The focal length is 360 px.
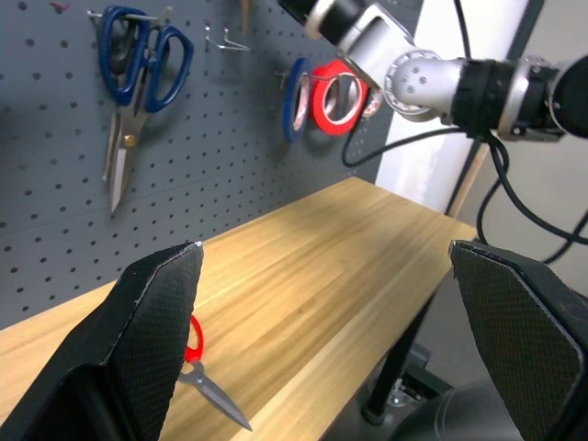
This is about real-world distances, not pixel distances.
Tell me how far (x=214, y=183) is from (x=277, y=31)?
0.208 metres

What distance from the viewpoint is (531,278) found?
0.240 ft

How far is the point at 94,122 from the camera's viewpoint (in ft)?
1.068

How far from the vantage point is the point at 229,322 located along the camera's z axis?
39.7 cm

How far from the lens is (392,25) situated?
1.103ft

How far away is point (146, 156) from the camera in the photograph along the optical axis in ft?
1.260

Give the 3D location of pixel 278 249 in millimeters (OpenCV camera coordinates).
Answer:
(-22, 38, 527)

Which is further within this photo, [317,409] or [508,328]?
[317,409]

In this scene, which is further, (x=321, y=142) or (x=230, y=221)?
(x=321, y=142)

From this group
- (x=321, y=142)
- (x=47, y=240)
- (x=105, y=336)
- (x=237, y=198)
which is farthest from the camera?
(x=321, y=142)

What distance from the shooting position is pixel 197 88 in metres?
0.395

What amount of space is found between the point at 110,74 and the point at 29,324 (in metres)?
0.257

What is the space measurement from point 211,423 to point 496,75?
0.378m

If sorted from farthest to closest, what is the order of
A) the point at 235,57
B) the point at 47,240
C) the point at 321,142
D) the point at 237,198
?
1. the point at 321,142
2. the point at 237,198
3. the point at 235,57
4. the point at 47,240

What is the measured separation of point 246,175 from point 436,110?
28.2 cm

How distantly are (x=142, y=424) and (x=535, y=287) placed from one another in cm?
8.0

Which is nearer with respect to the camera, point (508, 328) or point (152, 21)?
point (508, 328)

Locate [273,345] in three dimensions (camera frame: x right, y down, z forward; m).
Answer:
(-0.022, 0.128, 0.379)

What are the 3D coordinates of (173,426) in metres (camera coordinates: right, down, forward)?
(-0.099, 0.166, 0.293)

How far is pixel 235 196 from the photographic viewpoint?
53.4 centimetres

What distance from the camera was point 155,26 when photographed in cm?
30.9

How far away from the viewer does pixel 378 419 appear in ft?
3.244

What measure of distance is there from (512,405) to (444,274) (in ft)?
1.645
